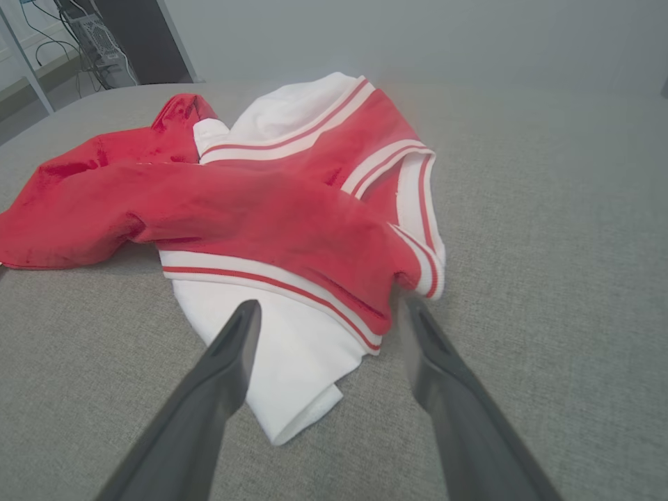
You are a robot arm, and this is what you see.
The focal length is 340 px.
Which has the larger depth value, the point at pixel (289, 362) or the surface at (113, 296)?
surface at (113, 296)
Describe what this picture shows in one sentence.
A crumpled red and white garment with striped trim lies on a grey surface, with two dark gripper fingers reaching in from the bottom edge.
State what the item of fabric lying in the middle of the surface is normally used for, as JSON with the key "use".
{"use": "being worn as clothing"}
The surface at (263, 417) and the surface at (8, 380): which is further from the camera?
surface at (8, 380)
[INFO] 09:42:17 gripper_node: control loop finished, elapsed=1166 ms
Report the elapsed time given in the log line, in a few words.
1166 ms
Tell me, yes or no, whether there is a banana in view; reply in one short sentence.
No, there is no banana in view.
